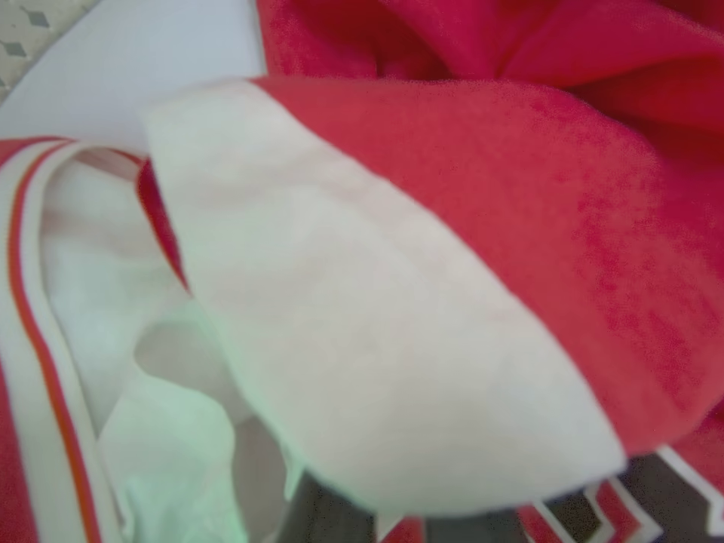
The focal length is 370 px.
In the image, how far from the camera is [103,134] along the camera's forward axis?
0.138 meters

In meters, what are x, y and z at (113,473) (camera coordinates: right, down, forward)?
(-0.070, 0.057, 0.104)

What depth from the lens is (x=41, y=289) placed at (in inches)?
4.07

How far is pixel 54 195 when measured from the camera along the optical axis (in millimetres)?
107

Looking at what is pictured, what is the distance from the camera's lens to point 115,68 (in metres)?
0.137

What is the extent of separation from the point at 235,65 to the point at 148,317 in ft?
0.307

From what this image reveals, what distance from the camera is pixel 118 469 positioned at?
0.335 ft

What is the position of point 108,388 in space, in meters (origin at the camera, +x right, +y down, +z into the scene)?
(-0.075, 0.035, 0.112)

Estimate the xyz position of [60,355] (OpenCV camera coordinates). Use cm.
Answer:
(-8.6, 2.4, 10.7)

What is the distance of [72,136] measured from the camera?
137 mm

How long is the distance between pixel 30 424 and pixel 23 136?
0.100 metres

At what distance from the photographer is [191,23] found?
0.446ft

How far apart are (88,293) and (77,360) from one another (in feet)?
0.067

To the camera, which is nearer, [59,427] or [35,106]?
[59,427]

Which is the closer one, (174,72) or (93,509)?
(93,509)

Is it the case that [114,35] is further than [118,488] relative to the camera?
Yes

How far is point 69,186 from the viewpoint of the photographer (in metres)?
0.109

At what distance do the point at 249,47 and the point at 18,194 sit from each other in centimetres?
8.6

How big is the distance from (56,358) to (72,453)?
2.8cm

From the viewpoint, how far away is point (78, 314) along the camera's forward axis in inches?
4.16

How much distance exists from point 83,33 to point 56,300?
3.88 inches
